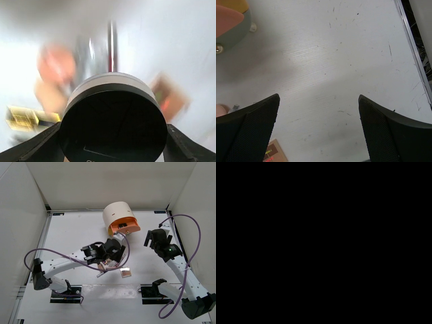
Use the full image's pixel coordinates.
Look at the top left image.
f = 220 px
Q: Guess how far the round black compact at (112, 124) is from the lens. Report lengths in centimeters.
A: It's 12.9 centimeters away.
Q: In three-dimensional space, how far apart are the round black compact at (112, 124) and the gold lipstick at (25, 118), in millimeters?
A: Roughly 238 millimeters.
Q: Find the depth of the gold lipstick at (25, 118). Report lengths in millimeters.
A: 330 millimeters or so.
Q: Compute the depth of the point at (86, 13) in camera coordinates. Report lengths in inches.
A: Its depth is about 14.3 inches.
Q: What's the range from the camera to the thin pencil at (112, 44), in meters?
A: Depth: 0.361 meters.
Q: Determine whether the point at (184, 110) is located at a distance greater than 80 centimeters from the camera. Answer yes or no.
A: No
